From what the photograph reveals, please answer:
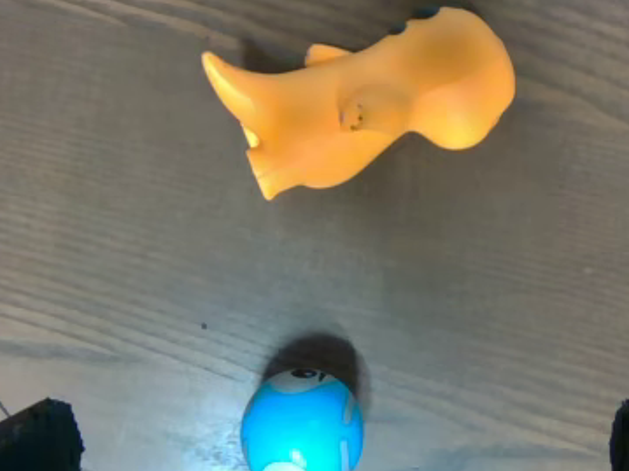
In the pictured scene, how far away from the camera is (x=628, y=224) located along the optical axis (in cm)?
31.1

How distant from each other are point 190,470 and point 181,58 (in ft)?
0.743

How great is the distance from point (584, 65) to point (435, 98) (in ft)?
0.388

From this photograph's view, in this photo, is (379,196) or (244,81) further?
(379,196)

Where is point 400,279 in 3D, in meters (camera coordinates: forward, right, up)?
(0.313, 0.048, -0.024)

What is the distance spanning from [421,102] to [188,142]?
0.134m

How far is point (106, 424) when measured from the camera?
311 millimetres

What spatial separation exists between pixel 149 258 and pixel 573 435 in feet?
0.826

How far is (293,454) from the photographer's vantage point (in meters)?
0.249

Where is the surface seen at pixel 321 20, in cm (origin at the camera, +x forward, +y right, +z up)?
(32.3, 0.4, 12.3)

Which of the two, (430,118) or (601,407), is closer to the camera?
(430,118)

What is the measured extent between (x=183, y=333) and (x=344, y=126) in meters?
0.150

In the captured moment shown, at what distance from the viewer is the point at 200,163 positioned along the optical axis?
1.047ft

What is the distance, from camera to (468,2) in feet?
1.054

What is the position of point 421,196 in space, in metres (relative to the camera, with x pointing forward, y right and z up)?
(0.315, 0.060, 0.022)

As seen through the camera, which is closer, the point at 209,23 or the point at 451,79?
the point at 451,79

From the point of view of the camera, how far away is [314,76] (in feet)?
0.870

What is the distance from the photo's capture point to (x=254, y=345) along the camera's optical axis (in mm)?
312

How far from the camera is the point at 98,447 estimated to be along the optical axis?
0.311 meters

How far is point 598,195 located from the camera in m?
0.313

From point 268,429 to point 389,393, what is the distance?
0.268 feet
